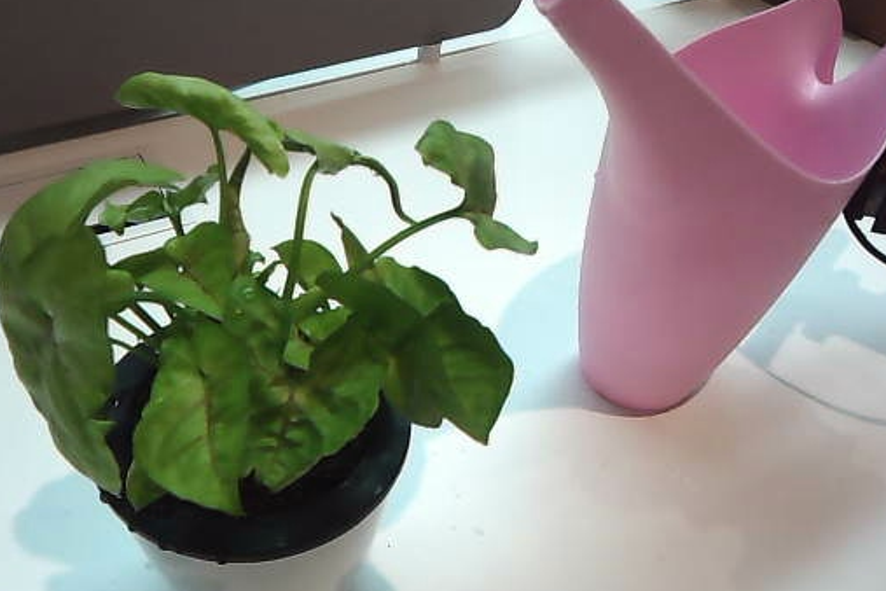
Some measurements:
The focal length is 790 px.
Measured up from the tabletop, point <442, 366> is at 20 cm.
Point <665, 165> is 19 cm above the tabletop.
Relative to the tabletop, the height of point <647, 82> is 23 cm.
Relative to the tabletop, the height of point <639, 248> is 14 cm.
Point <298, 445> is 19 cm above the tabletop.
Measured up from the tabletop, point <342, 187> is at 0 cm.
